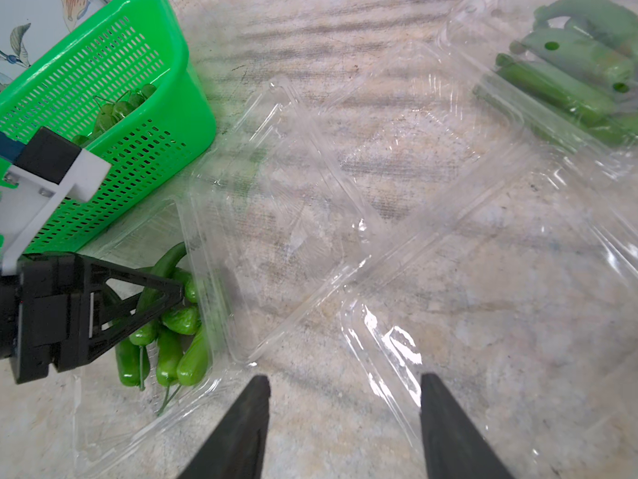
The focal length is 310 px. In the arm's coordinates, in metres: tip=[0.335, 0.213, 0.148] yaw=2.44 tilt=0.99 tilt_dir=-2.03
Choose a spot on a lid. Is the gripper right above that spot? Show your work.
Lid: pixel (275, 229)
Going straight down, the gripper lands at: (414, 399)
Offset right in the picture ≈ -0.121 m
Offset up in the picture ≈ 0.136 m
Picture right, in the arm's axes = (cos(yaw), sin(yaw)) = (cos(2.44), sin(2.44)) = (-0.764, 0.645)
Picture up, in the arm's axes = (-sin(yaw), cos(yaw)) = (-0.645, -0.764)
Move = offset right × picture right + offset up × picture up = -0.121 × (-0.764, 0.645) + 0.136 × (-0.645, -0.764) = (0.005, -0.182) m
Target = tip + move = (0.335, 0.213) + (0.005, -0.182) = (0.340, 0.031) m
Length of the move = √(0.005² + (-0.182)²) = 0.182 m
Lined up (within 0.02 m)? 0.182 ≥ 0.02, so no
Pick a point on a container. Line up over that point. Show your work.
Container: pixel (629, 43)
Going straight down, the gripper lands at: (414, 399)
Offset right in the picture ≈ 0.176 m
Offset up in the picture ≈ 0.205 m
Picture right, in the arm's axes = (cos(yaw), sin(yaw)) = (cos(2.44), sin(2.44)) = (-0.764, 0.645)
Picture up, in the arm's axes = (-sin(yaw), cos(yaw)) = (-0.645, -0.764)
Move = offset right × picture right + offset up × picture up = 0.176 × (-0.764, 0.645) + 0.205 × (-0.645, -0.764) = (-0.267, -0.043) m
Target = tip + move = (0.335, 0.213) + (-0.267, -0.043) = (0.068, 0.170) m
Length of the move = √((-0.267)² + (-0.043)²) = 0.270 m
Lined up to begin with (within 0.02 m)? 0.270 ≥ 0.02, so no
